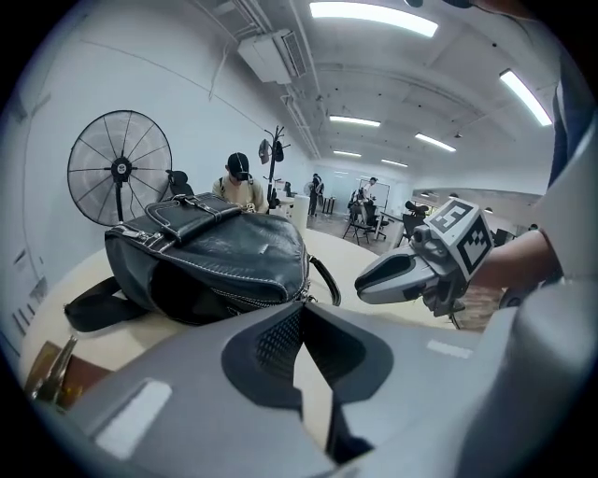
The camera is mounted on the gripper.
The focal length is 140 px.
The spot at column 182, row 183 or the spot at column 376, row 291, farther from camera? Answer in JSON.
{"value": "spot at column 182, row 183"}
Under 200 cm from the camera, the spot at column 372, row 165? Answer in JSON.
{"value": false}
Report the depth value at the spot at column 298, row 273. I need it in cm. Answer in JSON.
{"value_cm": 19.4}
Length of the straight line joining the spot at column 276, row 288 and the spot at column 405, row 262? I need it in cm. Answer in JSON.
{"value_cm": 19.2}
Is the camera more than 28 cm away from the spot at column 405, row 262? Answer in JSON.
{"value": false}
